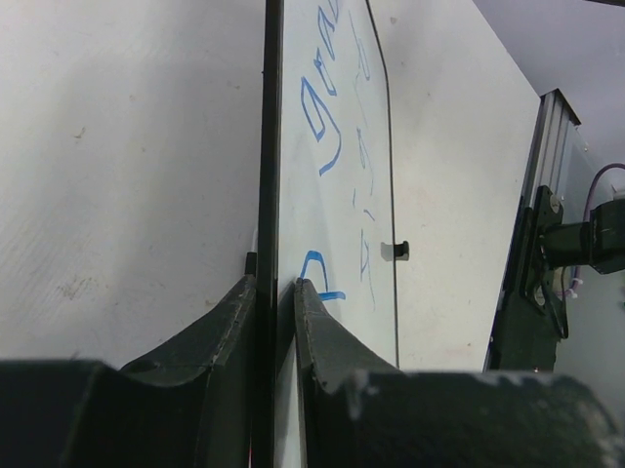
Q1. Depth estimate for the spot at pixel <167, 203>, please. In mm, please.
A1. 305 mm.

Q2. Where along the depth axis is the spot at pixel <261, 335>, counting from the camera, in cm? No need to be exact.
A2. 12 cm.

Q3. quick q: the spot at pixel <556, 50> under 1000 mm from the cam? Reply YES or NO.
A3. YES.

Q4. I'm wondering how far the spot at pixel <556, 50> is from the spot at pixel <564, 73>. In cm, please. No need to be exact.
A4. 5 cm.

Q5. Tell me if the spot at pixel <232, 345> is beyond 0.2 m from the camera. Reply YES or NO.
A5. NO.

